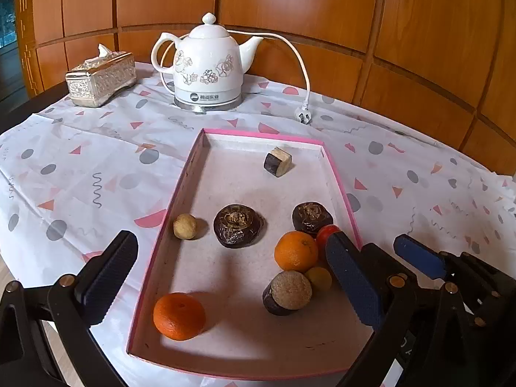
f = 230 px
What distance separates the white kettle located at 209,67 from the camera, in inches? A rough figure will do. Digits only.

15

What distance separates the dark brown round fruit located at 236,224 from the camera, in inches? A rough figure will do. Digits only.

8

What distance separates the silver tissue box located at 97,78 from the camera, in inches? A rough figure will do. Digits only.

17

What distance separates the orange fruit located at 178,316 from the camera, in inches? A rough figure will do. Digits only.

5

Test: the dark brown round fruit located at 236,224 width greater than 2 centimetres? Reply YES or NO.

YES

